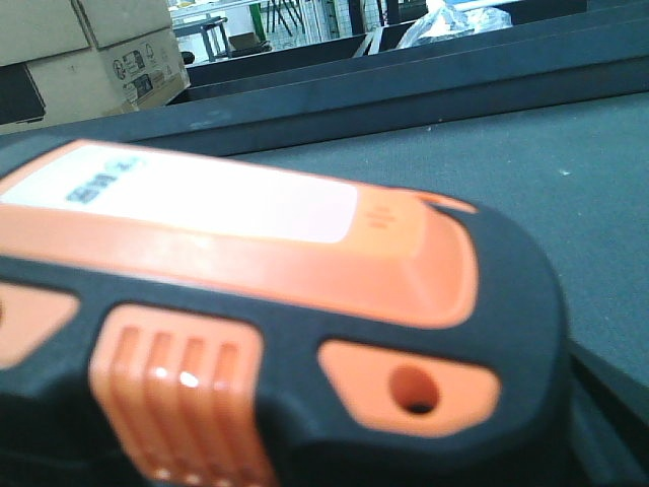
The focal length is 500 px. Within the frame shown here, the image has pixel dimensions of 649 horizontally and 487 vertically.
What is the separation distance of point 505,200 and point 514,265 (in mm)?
382

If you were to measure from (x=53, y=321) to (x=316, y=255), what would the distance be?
34 mm

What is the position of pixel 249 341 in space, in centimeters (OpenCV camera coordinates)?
(-0.9, 1.4, 6.1)

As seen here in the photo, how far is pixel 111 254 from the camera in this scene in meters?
0.07

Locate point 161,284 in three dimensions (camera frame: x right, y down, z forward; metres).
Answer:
(-0.021, 0.007, 0.064)

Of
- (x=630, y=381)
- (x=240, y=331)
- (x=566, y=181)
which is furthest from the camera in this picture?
(x=566, y=181)

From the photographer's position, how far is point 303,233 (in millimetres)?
75

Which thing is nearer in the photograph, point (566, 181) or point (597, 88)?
point (566, 181)

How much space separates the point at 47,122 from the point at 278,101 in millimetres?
348

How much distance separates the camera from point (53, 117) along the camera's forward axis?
72.2 centimetres

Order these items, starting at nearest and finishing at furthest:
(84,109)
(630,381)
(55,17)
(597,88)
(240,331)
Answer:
1. (240,331)
2. (630,381)
3. (597,88)
4. (55,17)
5. (84,109)

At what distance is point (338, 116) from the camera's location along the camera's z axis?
0.64 meters

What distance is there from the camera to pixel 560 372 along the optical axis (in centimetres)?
6.1

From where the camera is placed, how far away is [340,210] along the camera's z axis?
81 mm

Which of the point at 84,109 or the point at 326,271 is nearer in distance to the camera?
the point at 326,271

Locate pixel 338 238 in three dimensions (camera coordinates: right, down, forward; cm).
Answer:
(0.2, 0.2, 7.4)

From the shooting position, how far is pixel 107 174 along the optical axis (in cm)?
8.6

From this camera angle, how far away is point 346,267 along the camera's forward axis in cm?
7.0

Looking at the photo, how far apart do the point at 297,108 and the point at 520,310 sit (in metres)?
0.60

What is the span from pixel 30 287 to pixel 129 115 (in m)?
0.66

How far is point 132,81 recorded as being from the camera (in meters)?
0.75

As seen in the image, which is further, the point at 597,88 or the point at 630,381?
the point at 597,88

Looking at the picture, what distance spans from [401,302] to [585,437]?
0.04 meters
